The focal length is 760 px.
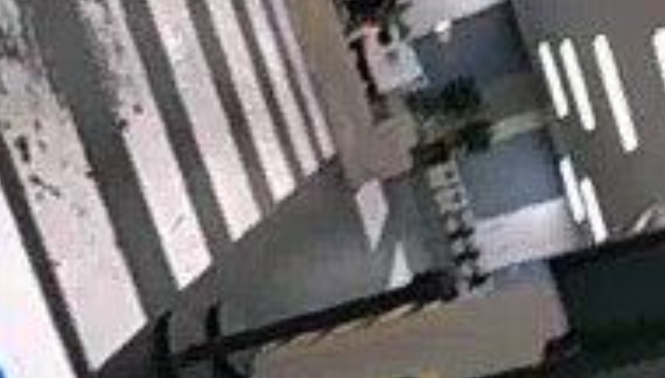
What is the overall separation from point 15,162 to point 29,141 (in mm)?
119

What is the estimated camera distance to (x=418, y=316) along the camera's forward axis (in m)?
3.099

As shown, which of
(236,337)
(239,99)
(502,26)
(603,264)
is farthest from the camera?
(502,26)

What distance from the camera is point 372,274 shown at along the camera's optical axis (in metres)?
6.579

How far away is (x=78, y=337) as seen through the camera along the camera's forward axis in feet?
6.342

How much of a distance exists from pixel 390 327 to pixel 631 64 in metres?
5.052

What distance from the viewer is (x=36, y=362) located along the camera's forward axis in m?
0.538

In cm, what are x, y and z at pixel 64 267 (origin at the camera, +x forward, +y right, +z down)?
(196.8, -72.6, 21.4)

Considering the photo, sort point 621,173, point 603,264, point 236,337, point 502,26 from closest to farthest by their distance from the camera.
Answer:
point 603,264 < point 236,337 < point 621,173 < point 502,26

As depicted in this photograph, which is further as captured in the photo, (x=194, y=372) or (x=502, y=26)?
(x=502, y=26)

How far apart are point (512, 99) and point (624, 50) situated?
550.3cm

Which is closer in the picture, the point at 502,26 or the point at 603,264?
the point at 603,264

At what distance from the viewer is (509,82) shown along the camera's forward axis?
12690 millimetres

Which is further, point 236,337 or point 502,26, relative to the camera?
point 502,26

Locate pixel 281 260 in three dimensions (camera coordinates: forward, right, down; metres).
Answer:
(4.044, -0.282, 0.385)

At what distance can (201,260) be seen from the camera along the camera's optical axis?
2.928m

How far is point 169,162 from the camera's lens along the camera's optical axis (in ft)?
9.522

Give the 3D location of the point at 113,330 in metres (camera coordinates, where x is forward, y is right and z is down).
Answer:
(2.124, -0.636, 0.413)

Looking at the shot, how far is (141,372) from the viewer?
7.291 feet

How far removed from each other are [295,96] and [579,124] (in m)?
5.627

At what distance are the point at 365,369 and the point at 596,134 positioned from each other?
24.950ft

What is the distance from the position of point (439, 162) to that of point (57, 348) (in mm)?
12571

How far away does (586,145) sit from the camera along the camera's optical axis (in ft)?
33.830
